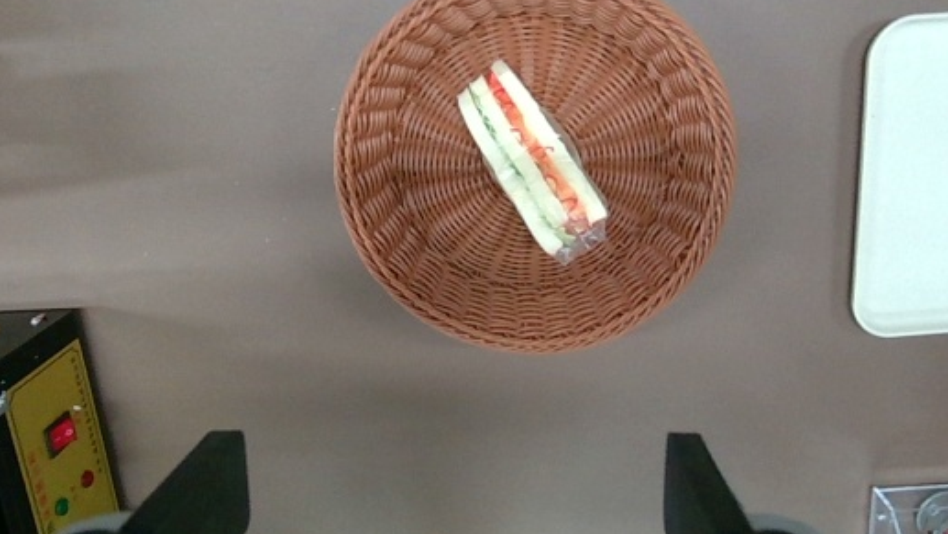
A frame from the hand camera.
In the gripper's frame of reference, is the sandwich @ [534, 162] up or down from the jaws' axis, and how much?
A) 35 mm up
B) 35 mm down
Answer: A)
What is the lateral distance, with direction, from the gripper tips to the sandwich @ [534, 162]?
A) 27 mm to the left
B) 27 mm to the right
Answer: B)
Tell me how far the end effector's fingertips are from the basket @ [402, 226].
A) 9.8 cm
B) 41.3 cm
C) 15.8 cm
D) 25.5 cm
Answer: B)
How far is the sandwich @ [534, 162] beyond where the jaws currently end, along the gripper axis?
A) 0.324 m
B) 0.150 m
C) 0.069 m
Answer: A)
